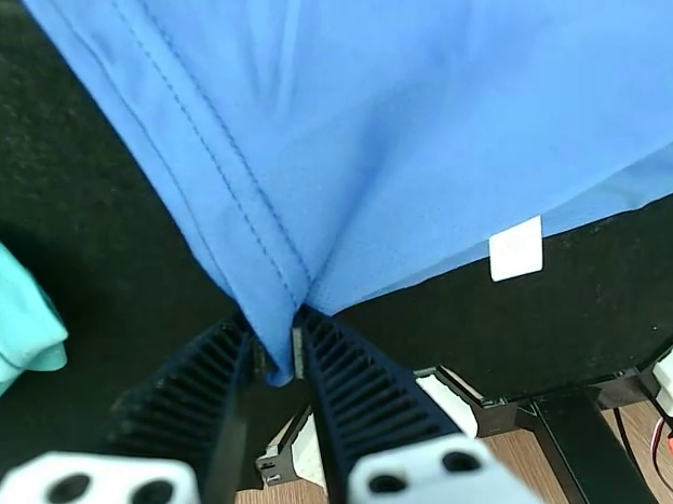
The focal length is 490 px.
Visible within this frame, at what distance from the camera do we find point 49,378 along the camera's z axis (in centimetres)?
23.2

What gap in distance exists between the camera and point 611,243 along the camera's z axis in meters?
0.231

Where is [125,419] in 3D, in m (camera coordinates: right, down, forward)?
(-0.036, 0.029, 0.085)

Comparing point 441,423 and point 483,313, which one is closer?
point 441,423

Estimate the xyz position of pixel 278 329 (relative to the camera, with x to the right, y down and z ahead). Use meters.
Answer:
(-0.016, 0.021, 0.133)

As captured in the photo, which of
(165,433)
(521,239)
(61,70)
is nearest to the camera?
(165,433)

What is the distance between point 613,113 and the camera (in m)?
0.165

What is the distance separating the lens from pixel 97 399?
0.244m

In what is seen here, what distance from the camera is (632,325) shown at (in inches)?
10.61

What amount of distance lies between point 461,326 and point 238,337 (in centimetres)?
16.0

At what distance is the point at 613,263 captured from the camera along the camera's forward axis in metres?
0.238

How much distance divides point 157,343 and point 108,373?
3.2cm

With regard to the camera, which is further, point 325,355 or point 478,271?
point 478,271

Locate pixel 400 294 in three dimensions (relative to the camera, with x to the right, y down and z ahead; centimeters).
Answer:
(3.1, 2.0, 23.6)

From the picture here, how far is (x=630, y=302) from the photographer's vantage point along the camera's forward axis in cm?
25.7

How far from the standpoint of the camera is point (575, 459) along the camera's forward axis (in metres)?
0.288

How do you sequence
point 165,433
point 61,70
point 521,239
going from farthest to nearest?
point 521,239 > point 61,70 > point 165,433

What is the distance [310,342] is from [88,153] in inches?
4.30

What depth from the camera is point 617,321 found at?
26.4cm

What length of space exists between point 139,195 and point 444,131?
0.111m

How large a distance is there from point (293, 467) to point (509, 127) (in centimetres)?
23.7

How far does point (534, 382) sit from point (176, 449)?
254mm
